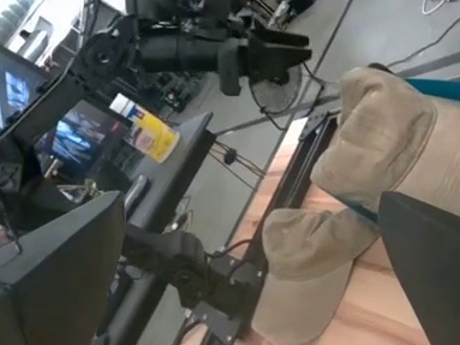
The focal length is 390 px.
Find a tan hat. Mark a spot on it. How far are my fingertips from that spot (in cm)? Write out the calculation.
Where the fingertips would meet: pixel (258, 208), depth ≈ 10.9 cm
Tan hat: pixel (314, 241), depth ≈ 50.7 cm
Ahead = object depth - fingertip depth = 50.7 - 10.9 = 39.8 cm
Right of the fingertips ≈ 11.2 cm
Down from the fingertips ≈ 11.1 cm
Total distance = √(ahead² + right² + down²) = √(39.8² + 11.2² + 11.1²) = 42.8 cm
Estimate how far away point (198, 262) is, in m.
0.61
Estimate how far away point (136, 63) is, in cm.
47.9
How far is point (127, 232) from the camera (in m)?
0.59
